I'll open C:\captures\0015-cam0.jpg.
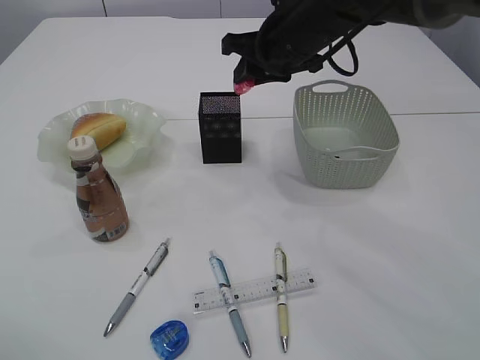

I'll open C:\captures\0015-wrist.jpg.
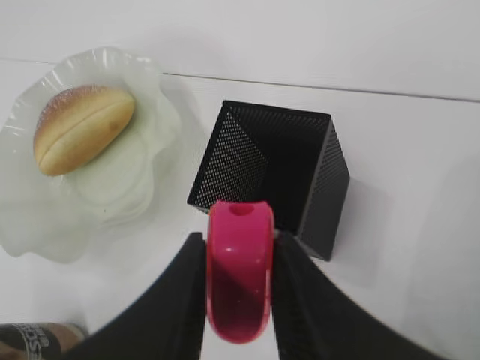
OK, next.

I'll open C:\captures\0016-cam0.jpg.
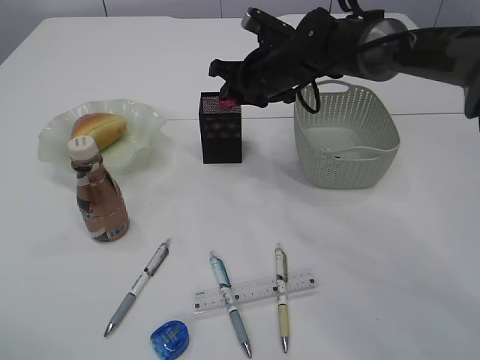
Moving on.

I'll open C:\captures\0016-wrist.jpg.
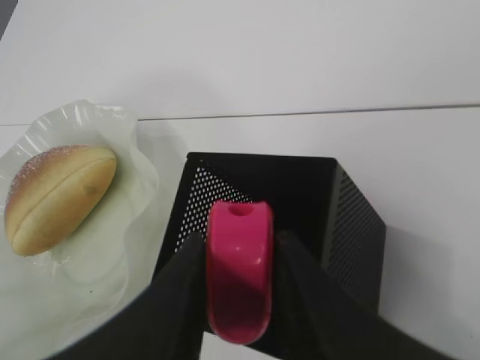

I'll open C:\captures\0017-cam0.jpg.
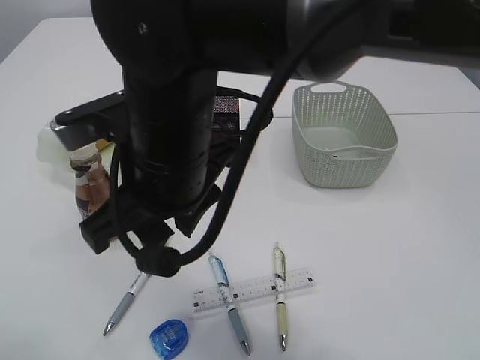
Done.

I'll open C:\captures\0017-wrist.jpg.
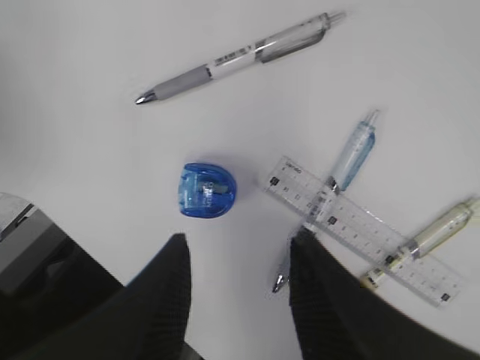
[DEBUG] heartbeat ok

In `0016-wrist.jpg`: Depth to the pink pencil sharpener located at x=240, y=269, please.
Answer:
About 0.104 m.
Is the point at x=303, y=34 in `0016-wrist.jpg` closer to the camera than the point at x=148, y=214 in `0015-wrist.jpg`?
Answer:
Yes.
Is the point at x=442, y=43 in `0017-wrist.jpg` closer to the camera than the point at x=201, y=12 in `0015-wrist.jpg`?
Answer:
Yes.
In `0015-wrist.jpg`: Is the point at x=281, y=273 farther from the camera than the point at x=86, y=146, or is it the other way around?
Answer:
The point at x=86, y=146.
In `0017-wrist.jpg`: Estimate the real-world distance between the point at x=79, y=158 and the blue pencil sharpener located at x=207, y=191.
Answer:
About 0.101 m.
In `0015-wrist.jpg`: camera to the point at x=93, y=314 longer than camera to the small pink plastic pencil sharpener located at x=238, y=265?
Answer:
Yes.
